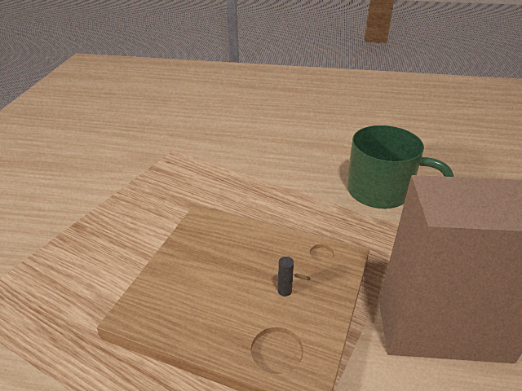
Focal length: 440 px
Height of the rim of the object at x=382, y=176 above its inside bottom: 63 millimetres
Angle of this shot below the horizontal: 38 degrees
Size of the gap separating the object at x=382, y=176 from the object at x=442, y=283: 132 millimetres
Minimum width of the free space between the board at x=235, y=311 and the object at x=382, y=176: 84 millimetres
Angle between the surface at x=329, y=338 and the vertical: 90 degrees
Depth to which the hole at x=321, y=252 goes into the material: 5 millimetres
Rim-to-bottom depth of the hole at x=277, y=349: 6 millimetres
